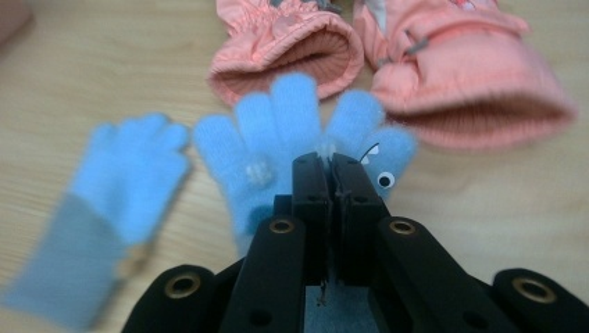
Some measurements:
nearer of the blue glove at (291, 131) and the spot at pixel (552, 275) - The blue glove at (291, 131).
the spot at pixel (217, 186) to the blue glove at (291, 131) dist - 9.4 centimeters.
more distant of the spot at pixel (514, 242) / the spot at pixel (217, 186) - The spot at pixel (217, 186).
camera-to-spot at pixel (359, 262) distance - 7.3 centimeters.
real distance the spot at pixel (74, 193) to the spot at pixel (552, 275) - 25.8 centimeters.
